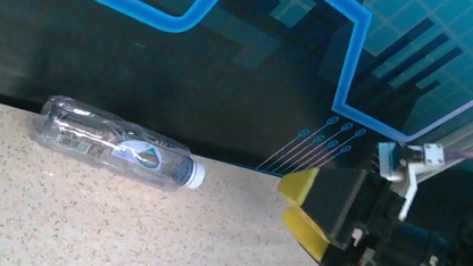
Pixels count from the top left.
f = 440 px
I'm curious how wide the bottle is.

5.2 cm

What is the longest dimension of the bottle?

18.3 cm

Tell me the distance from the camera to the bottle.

41.1 cm

